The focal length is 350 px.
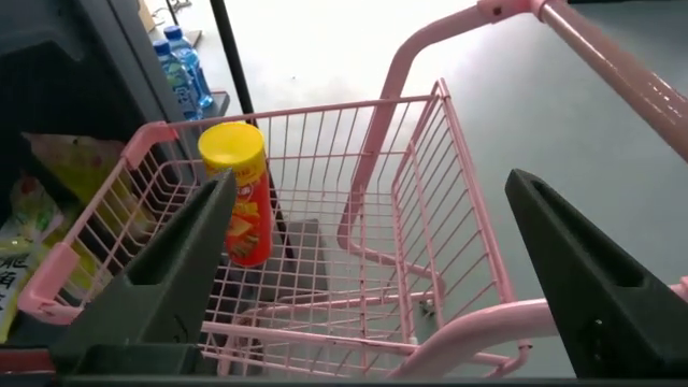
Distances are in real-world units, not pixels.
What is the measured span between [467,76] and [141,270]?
207.9 centimetres

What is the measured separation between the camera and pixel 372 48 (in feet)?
7.298

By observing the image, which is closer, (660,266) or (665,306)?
(665,306)

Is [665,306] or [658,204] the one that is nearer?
[665,306]

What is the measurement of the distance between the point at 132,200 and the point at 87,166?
0.271ft

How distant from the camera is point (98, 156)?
20.68 inches

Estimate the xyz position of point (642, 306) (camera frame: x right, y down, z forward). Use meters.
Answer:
(0.059, 0.022, 0.069)

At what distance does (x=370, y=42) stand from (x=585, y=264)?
2.418 m

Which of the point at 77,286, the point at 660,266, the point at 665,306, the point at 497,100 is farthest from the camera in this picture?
the point at 497,100

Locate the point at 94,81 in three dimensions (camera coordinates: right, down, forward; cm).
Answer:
(-34.9, -15.9, 48.8)

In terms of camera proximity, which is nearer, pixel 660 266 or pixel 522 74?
pixel 660 266

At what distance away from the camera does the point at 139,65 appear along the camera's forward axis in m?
0.544

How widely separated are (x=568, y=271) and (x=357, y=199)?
56.9cm

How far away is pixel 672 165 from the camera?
1.433 metres

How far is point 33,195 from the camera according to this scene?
1.542 feet

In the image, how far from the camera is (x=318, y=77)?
204.3 cm

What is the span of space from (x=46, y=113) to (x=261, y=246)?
0.392 m

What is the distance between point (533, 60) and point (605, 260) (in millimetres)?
2302

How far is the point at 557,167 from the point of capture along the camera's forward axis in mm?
1460

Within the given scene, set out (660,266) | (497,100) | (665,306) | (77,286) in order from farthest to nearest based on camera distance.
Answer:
(497,100) > (660,266) > (77,286) > (665,306)

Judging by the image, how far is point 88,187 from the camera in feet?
1.812

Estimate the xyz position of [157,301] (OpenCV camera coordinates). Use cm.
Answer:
(-3.9, 2.2, 7.3)

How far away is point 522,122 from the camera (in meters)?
1.650
